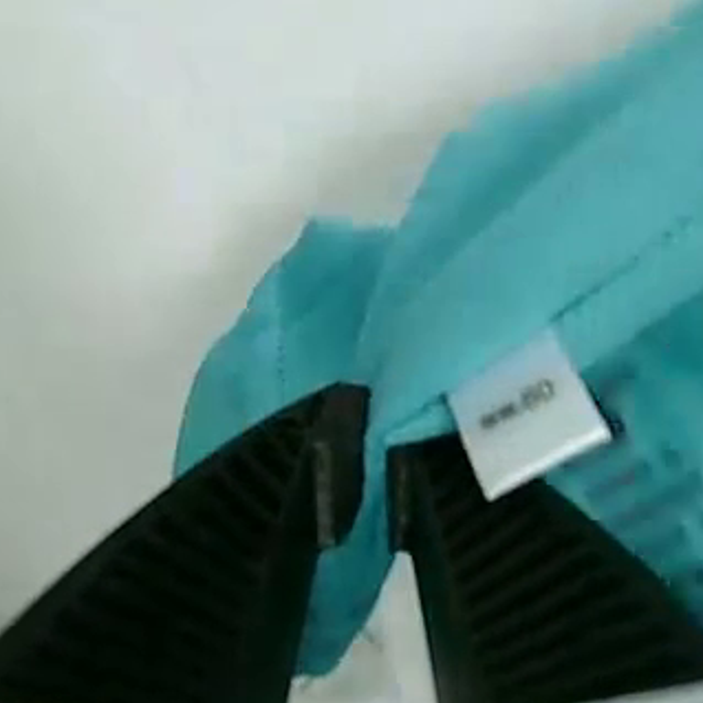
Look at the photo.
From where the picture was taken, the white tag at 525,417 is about 112 mm away.
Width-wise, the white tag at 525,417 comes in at 15 mm.
